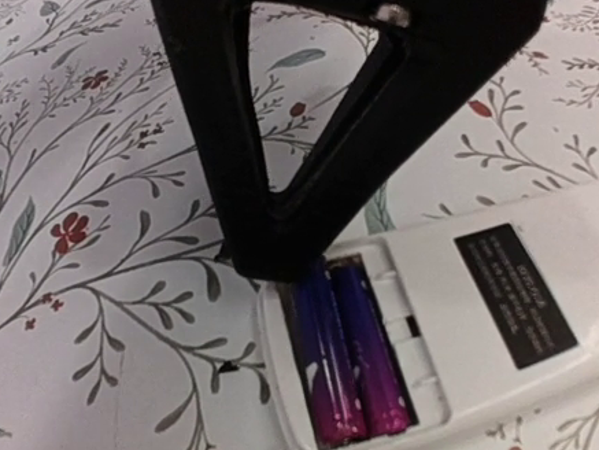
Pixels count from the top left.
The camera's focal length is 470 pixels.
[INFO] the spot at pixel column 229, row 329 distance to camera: 12.0cm
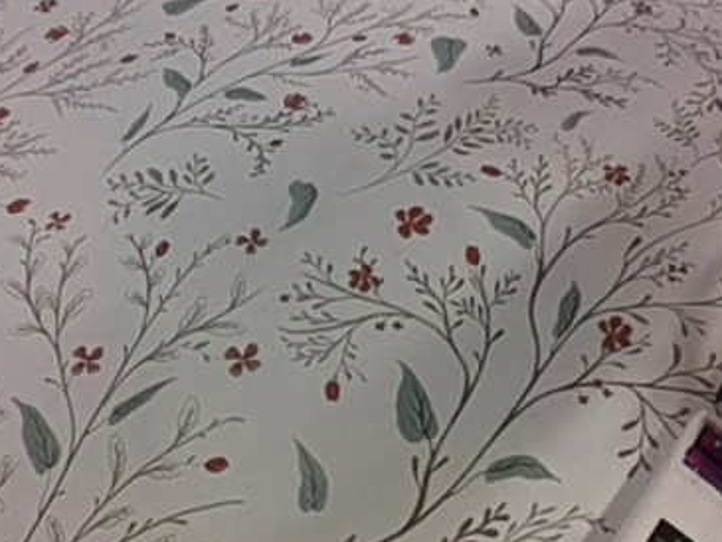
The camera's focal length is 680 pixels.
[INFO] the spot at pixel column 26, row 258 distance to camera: 27.3cm
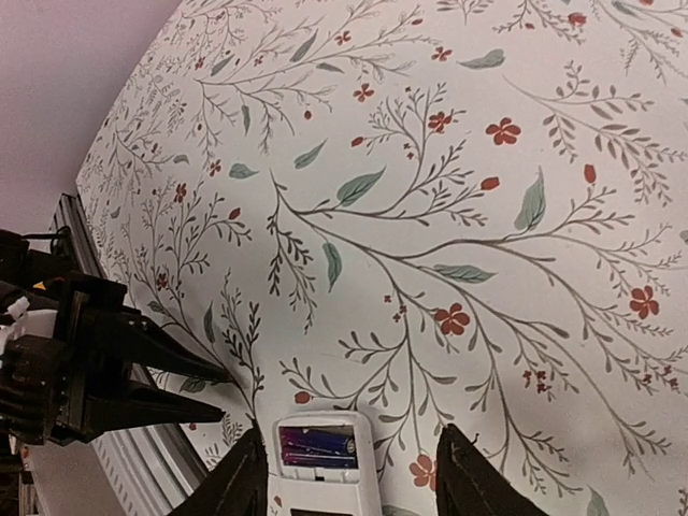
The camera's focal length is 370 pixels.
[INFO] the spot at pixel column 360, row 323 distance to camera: 18.3cm
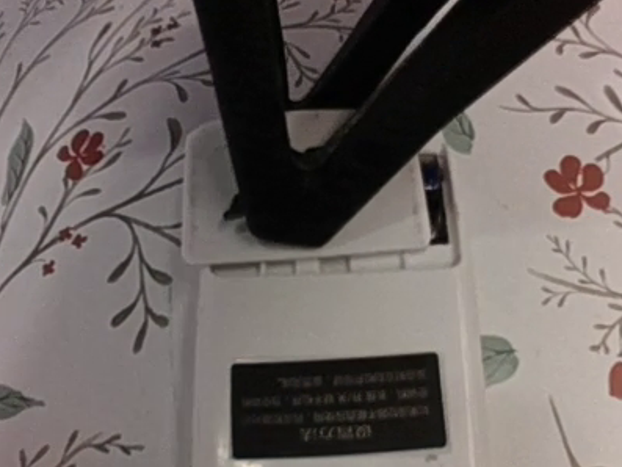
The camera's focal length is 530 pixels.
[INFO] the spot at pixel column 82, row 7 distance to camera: 16.8cm
